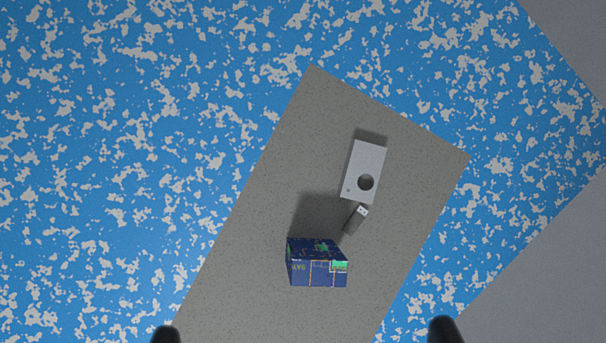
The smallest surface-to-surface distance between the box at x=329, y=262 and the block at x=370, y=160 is 5.8 cm.
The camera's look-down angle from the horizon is 83 degrees.
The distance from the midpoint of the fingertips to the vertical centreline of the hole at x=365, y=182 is 11.9 cm.
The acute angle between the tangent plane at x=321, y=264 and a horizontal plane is 0 degrees.
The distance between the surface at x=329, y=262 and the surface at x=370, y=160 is 14.4 cm.
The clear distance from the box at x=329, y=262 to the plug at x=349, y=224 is 1.7 cm.
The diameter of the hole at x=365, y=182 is 2.2 cm.
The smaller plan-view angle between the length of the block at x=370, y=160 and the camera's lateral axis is 75 degrees.
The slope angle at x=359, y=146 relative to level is 0 degrees.
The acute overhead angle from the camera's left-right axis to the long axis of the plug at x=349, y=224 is 54 degrees.
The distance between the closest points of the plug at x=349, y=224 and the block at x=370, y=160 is 0.5 cm.
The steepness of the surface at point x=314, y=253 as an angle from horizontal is 90 degrees.
